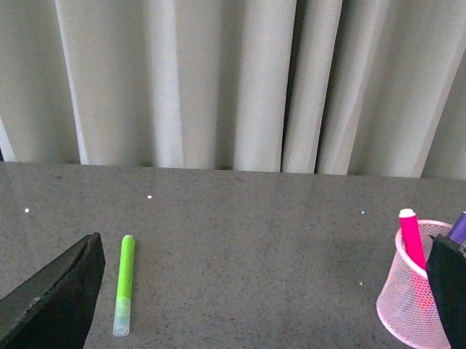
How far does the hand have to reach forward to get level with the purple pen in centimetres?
19.1 centimeters.
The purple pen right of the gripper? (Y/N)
Y.
